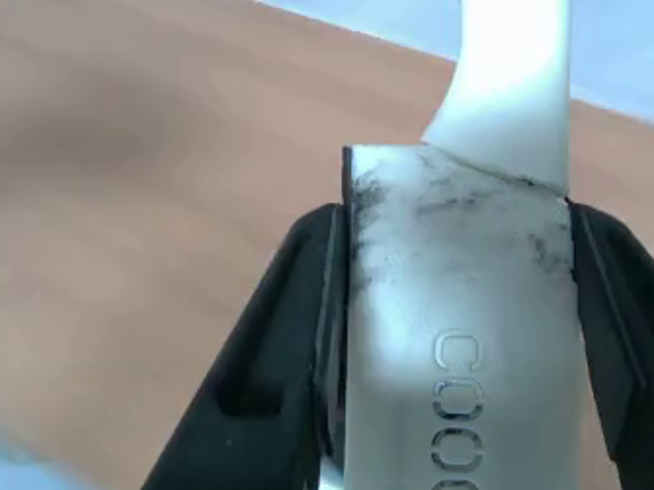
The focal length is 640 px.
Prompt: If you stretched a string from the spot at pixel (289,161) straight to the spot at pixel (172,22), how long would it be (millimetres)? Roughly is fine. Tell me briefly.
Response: The distance is about 369 mm.

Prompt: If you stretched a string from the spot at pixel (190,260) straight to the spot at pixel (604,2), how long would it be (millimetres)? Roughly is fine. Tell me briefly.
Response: The distance is about 451 mm.

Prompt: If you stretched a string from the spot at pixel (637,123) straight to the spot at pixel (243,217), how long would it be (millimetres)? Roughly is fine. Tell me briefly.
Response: The distance is about 411 mm.

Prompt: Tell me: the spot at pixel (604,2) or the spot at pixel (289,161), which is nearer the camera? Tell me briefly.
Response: The spot at pixel (604,2), it seems.

